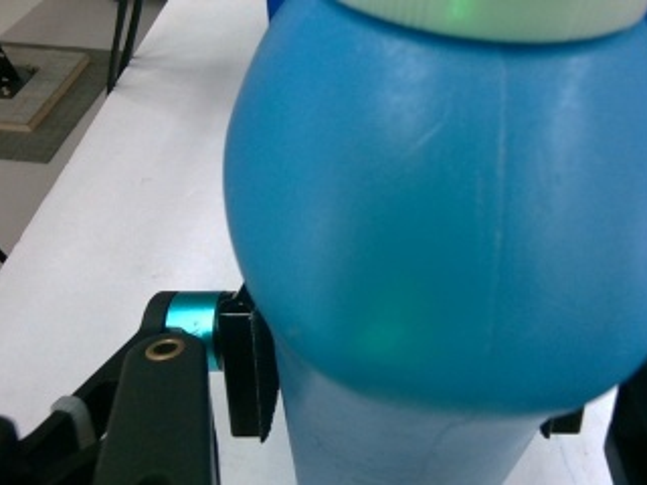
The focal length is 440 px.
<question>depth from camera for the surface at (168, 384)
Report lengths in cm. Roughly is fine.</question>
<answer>6 centimeters.</answer>
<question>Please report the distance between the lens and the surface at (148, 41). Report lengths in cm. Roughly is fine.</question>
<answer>42 centimeters.</answer>
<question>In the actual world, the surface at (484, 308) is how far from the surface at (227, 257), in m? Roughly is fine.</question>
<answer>0.22 meters.</answer>
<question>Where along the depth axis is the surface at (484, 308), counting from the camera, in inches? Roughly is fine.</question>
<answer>2 inches.</answer>
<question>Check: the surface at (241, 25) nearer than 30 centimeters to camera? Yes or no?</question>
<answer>No.</answer>
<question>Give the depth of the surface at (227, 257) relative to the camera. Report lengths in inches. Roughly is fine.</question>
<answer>10 inches.</answer>
